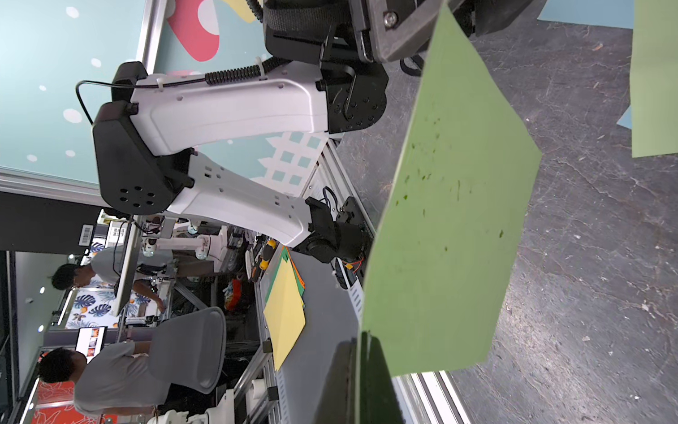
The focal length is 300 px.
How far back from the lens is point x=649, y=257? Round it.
25 cm

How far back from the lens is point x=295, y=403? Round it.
72 cm

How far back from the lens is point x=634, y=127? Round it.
26 cm

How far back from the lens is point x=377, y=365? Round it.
8 cm

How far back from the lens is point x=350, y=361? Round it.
9 cm

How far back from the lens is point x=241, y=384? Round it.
97 cm

